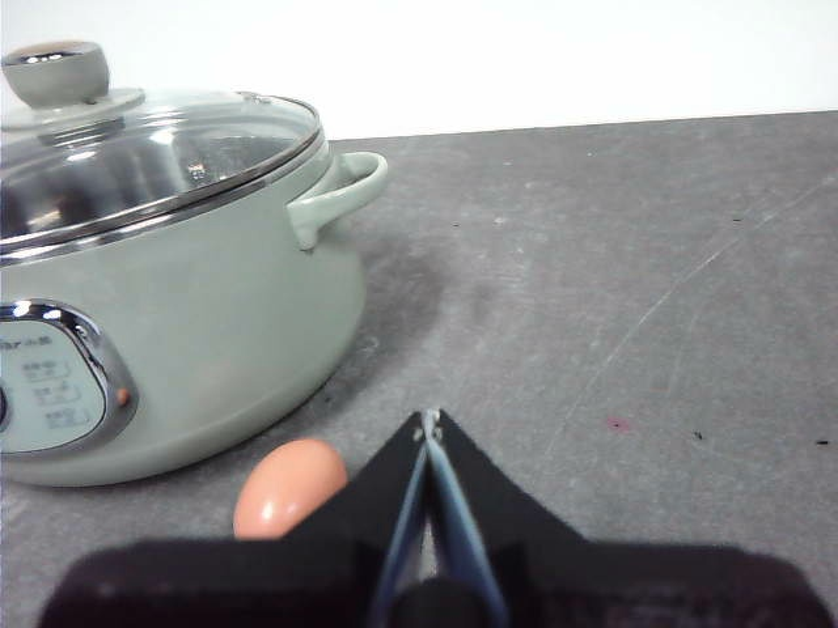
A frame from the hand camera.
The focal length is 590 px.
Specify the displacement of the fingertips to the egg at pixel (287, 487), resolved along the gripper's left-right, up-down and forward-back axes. 2.3 inches to the left, 3.2 inches down and 3.3 inches forward to get there.
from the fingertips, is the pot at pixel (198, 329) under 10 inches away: Yes.
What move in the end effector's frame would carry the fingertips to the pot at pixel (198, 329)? The fingertips will meet the pot at pixel (198, 329) after a gripper-frame move of 3.9 inches to the left, 1.1 inches down and 4.8 inches forward.
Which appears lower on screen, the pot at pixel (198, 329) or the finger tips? The finger tips are lower in the frame.
